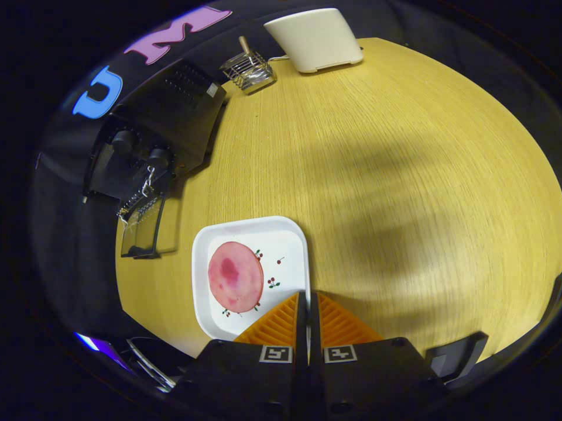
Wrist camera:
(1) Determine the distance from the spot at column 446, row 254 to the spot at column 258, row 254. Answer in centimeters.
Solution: Around 17.2 centimeters.
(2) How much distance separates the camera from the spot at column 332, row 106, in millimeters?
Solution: Around 206 millimeters.
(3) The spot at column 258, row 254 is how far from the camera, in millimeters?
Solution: 186 millimeters from the camera.
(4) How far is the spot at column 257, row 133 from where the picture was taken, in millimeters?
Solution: The camera is 252 millimeters from the spot at column 257, row 133.
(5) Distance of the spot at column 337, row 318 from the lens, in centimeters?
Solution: I'd estimate 9.6 centimeters.
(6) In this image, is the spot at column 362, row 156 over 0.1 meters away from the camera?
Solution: yes
